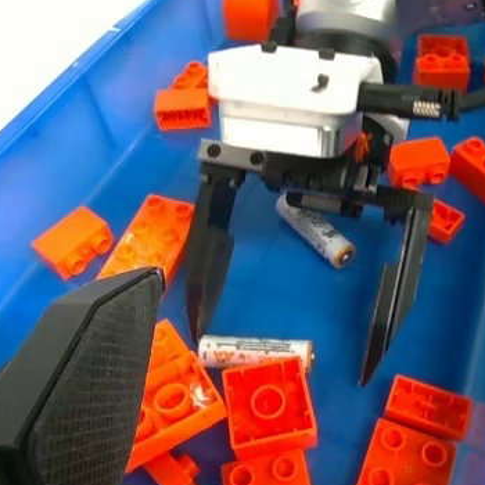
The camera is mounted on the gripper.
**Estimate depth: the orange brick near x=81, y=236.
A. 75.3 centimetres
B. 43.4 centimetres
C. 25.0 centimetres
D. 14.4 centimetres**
C. 25.0 centimetres

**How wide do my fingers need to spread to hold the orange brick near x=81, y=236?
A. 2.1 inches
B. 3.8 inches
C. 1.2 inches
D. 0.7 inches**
C. 1.2 inches

